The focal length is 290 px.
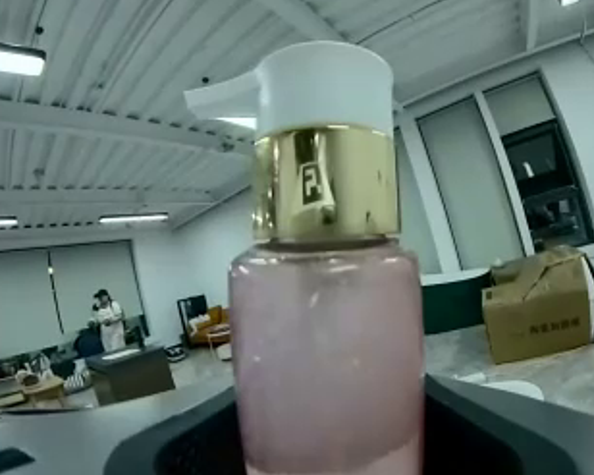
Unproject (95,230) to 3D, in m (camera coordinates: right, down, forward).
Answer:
(-3.970, -0.136, 5.329)

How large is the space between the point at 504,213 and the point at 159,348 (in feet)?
12.038

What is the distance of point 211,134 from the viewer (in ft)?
11.195

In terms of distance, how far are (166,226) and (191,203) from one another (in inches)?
52.15

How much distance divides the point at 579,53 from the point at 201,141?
14.785 feet

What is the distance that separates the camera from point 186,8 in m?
1.667

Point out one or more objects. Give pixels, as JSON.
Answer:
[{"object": "bottle", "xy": [324, 391]}]

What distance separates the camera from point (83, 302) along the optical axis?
501.3cm

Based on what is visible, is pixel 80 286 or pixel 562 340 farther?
pixel 80 286

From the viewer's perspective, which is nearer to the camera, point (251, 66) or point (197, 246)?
point (251, 66)

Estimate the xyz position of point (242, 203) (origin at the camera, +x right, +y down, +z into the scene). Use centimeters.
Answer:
(-99.4, -60.5, 527.8)

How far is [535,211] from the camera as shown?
2672 mm

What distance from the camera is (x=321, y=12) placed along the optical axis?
192.9 centimetres

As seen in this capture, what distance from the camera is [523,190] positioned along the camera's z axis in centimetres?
273.5

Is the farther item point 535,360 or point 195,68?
point 195,68

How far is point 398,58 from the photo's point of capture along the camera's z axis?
2.633 meters

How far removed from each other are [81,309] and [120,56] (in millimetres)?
4893

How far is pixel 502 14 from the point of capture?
1.955 meters
